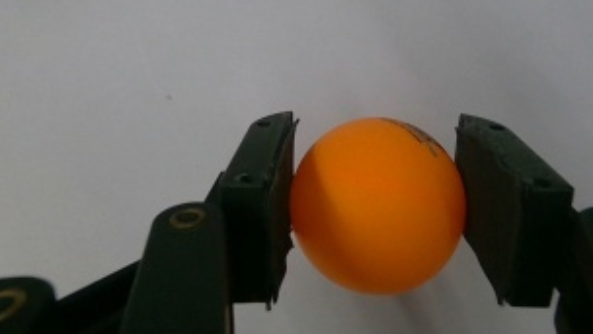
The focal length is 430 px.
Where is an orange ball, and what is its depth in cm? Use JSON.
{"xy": [377, 198], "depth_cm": 7.5}
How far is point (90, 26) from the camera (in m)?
0.176
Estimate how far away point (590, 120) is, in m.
0.151
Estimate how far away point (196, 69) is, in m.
0.166
